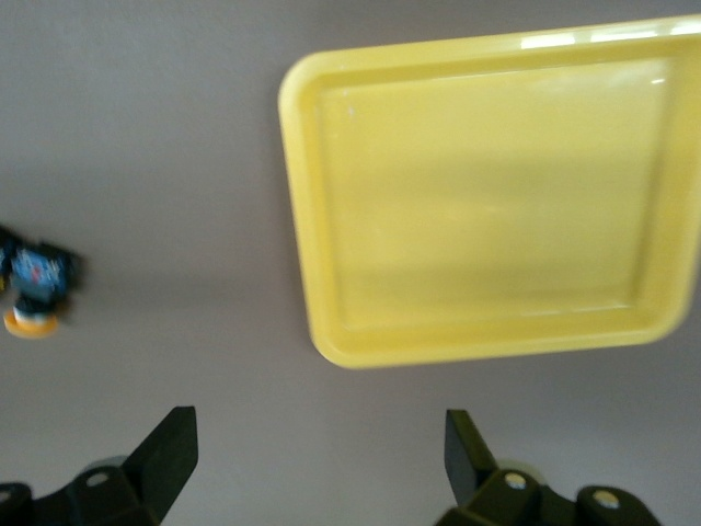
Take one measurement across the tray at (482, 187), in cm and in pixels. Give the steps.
Real size ≈ 26.9 cm
Edge pixels: (487, 37), (518, 355)
Size in pixels = √((518 − 487)² + (355 − 37)²) = 320 px
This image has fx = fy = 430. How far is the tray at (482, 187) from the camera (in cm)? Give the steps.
Depth = focal length × real size ÷ size in pixels = 430 × 26.9 ÷ 320 = 36.1 cm
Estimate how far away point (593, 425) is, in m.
0.45
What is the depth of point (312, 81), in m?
0.31
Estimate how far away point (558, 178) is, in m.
0.36
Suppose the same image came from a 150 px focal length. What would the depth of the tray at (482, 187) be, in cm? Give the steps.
Depth = focal length × real size ÷ size in pixels = 150 × 26.9 ÷ 320 = 12.6 cm
